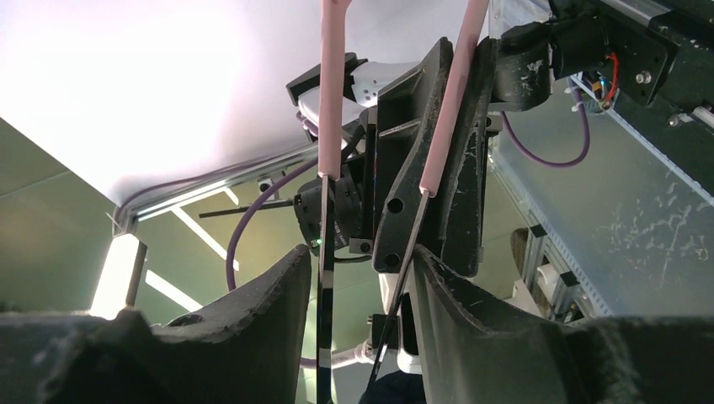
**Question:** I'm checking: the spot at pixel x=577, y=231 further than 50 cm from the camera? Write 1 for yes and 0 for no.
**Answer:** 1

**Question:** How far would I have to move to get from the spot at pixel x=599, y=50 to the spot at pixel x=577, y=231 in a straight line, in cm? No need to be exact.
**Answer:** 35 cm

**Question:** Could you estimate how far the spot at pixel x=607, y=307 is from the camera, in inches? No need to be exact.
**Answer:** 25 in

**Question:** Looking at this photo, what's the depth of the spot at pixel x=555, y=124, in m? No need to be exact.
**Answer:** 0.61 m

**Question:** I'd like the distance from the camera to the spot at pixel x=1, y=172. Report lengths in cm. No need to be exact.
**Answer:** 112 cm

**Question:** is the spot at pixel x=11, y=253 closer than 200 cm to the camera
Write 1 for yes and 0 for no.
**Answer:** 1

